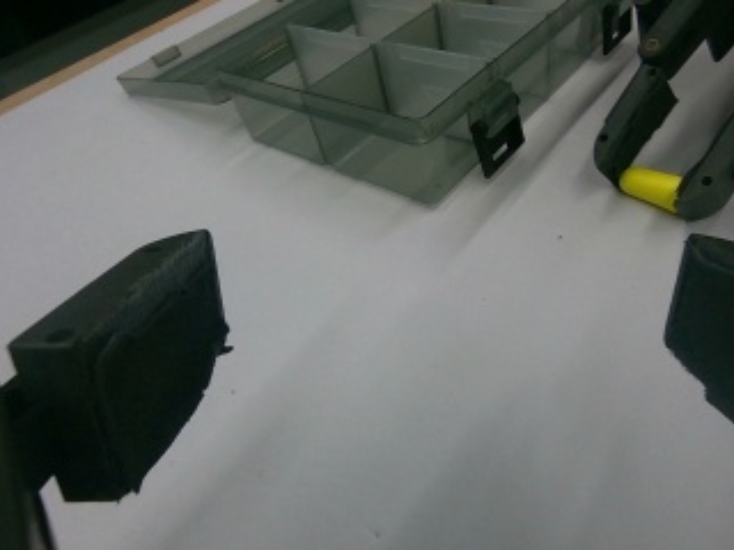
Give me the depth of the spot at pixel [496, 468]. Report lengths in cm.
13.0
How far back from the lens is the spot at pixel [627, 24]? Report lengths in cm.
25.9
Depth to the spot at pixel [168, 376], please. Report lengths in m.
0.082
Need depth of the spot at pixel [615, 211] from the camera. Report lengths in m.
0.182
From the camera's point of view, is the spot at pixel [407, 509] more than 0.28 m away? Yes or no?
no
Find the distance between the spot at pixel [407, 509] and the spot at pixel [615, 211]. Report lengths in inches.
5.2
